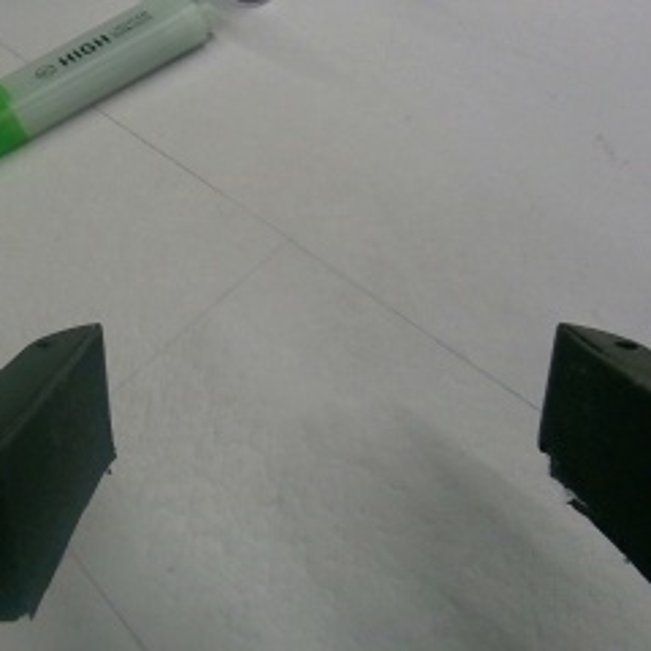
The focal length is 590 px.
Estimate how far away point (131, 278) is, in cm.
16.3
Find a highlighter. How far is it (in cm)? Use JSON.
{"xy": [42, 90], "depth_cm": 19.2}
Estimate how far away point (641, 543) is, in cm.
7.7
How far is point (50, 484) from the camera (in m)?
0.076
